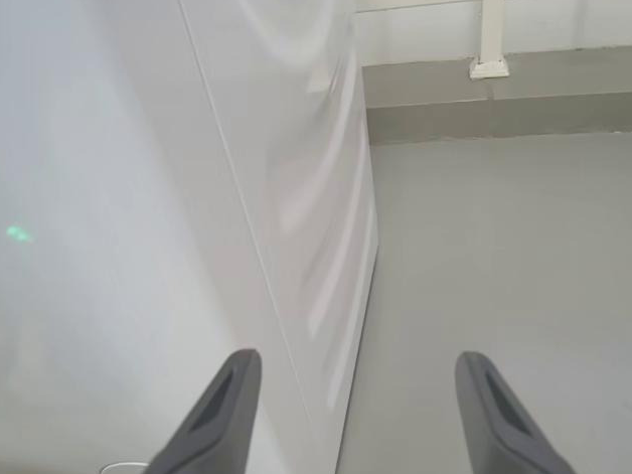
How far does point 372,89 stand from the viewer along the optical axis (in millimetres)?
1068

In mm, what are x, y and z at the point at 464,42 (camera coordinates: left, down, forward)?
(-303, -393, 1071)

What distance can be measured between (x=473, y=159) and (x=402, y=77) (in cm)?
27.7

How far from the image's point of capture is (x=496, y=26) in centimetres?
99.5

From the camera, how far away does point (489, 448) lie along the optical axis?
78 millimetres

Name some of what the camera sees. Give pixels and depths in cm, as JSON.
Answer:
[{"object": "washing machine", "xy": [103, 224], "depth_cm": 21.2}]

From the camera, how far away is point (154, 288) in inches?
8.94

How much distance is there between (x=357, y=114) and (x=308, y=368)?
0.33 m

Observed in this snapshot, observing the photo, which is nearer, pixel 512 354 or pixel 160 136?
pixel 160 136

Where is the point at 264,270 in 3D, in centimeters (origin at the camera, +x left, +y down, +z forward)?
(3.0, 1.9, 27.7)

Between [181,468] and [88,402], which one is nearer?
[181,468]

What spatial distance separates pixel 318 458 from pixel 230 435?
0.32 metres

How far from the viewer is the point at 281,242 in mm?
310

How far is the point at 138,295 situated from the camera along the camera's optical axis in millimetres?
232

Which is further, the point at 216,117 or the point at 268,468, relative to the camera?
the point at 268,468

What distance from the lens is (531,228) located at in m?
0.71

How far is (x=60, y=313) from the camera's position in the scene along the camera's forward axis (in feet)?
0.82

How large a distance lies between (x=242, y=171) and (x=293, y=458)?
7.43 inches
